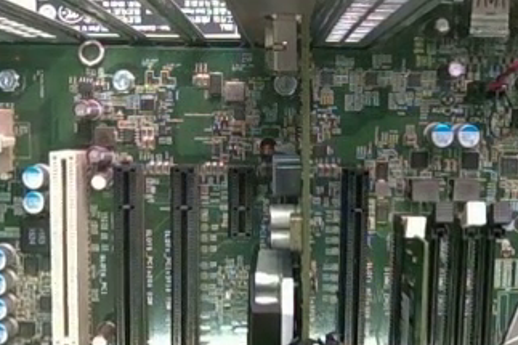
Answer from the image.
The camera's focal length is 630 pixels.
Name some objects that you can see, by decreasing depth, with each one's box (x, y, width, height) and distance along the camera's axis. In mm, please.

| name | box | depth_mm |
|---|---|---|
| black memory slot | [228, 167, 27, 72] | 229 |
| blue capacitor | [22, 191, 25, 24] | 224 |
| blue capacitor | [21, 164, 27, 27] | 223 |
| blue capacitor | [455, 124, 26, 25] | 222 |

